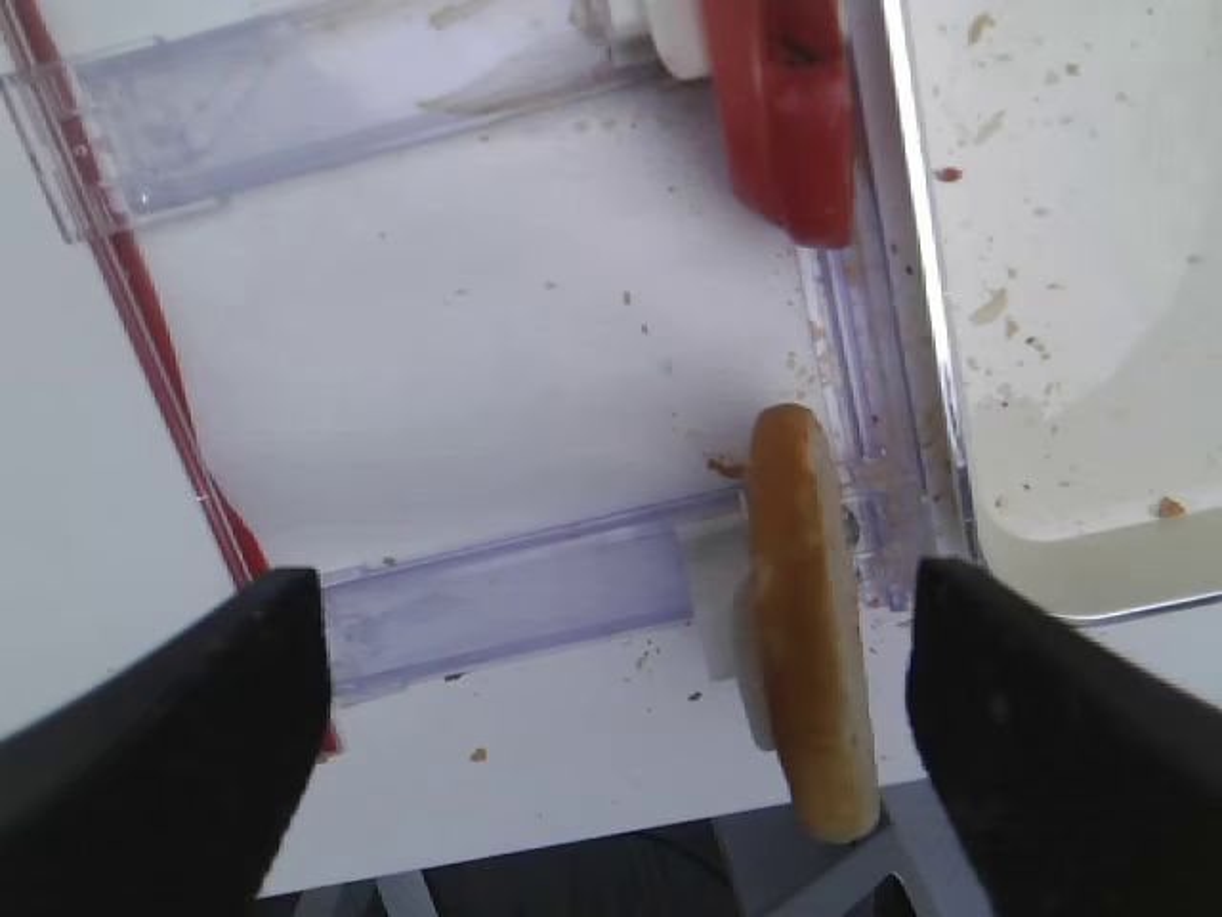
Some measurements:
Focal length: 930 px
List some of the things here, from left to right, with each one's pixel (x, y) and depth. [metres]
red strip: [119, 258]; 0.229 m
clear plastic rail: [136, 136]; 0.220 m
white tray: [1072, 153]; 0.214 m

